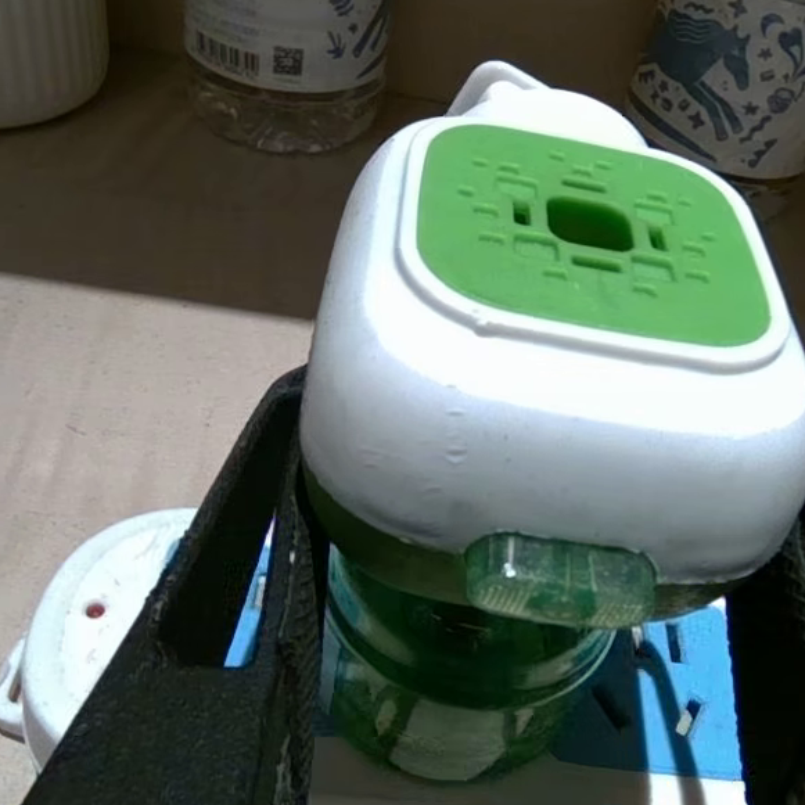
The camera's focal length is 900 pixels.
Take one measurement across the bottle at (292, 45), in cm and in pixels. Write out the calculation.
Actual size ≈ 6.4 cm
Edge pixels: (186, 45), (387, 45)
Apparent size = 387 − 186 = 201 px
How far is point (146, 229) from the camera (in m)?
0.264
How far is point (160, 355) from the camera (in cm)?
22.5
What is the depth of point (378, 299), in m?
0.076
